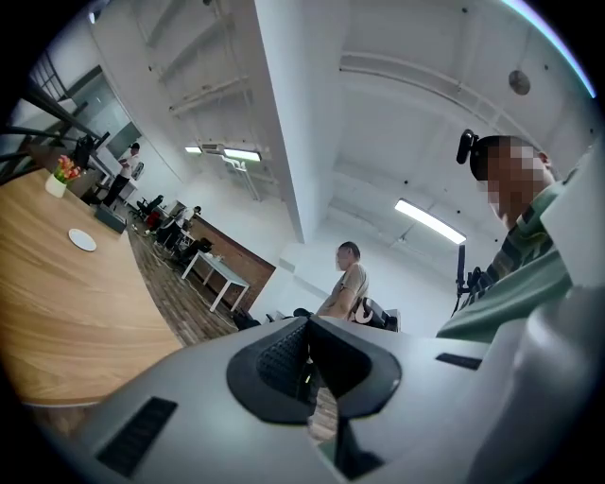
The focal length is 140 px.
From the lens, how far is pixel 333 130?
176.0cm

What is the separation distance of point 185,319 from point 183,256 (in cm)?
173.7

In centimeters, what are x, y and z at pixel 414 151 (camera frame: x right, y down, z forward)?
(159.9, -136.9, 156.1)

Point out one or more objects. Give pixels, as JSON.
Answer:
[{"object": "plate", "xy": [82, 240]}]

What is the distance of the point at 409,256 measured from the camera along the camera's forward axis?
292.3cm

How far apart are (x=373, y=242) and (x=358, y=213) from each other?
783 mm

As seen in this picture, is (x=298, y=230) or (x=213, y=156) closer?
(x=298, y=230)

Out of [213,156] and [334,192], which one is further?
[213,156]

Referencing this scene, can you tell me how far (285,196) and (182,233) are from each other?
3.688m

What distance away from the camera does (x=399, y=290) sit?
2669 millimetres

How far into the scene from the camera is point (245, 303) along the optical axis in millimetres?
2981

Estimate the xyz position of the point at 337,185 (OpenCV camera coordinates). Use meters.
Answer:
(0.688, -1.242, 2.808)

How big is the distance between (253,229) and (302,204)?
6.800ft

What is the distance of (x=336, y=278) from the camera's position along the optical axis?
2.956 m

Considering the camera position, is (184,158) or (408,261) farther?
(184,158)

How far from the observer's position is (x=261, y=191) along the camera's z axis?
4.190m

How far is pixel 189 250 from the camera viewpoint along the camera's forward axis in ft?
8.814

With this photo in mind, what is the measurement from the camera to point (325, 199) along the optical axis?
2.935 meters
